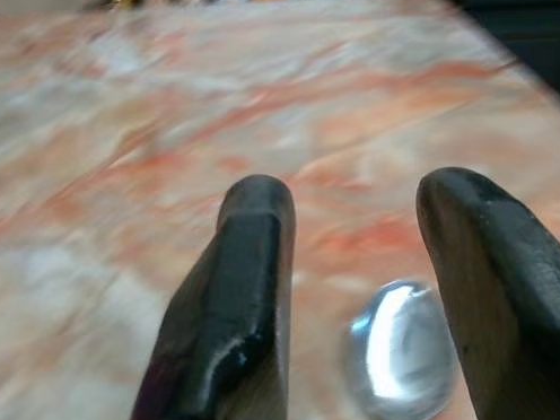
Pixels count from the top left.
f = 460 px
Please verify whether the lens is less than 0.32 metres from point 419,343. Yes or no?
Yes.
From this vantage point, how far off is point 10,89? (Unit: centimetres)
51.6
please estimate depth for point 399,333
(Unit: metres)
0.187
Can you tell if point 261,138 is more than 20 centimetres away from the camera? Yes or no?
Yes.
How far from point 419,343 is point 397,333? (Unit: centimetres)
0.9
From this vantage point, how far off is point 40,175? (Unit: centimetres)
34.4
